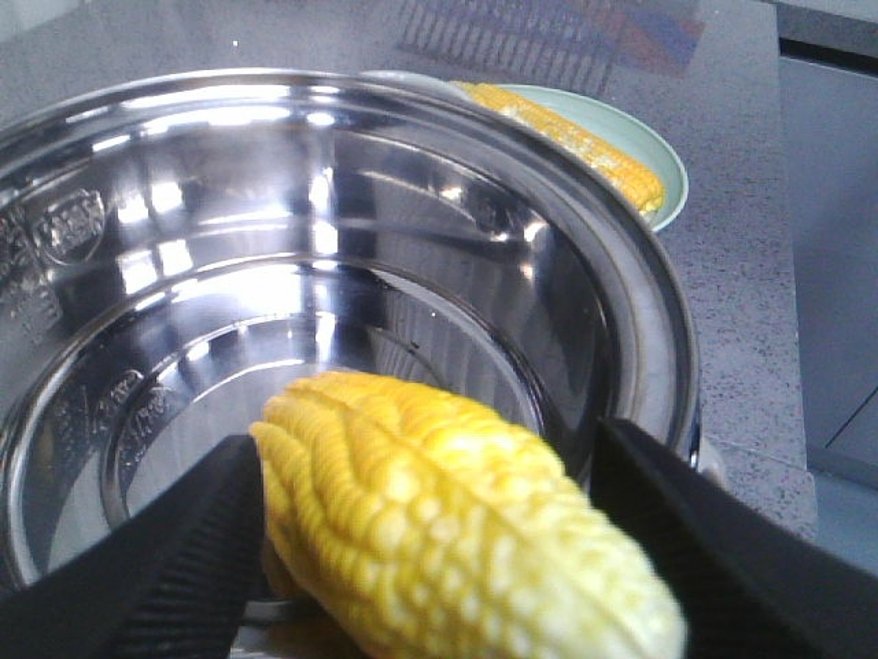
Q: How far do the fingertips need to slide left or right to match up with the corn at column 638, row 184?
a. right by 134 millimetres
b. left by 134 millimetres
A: a
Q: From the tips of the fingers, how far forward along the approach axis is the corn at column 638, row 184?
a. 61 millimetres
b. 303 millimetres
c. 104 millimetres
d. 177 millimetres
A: b
